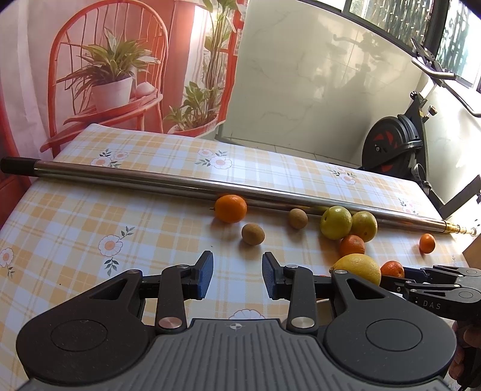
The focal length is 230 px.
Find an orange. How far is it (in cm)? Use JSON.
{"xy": [229, 208], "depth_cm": 27.4}
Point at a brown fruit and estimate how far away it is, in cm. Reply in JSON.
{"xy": [252, 234], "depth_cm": 26.1}
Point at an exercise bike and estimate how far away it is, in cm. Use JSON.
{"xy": [394, 149], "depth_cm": 98.0}
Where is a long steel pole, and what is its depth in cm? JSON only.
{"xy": [164, 183], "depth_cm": 29.2}
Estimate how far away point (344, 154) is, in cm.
150.2
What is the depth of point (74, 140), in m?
0.372
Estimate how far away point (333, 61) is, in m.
1.066
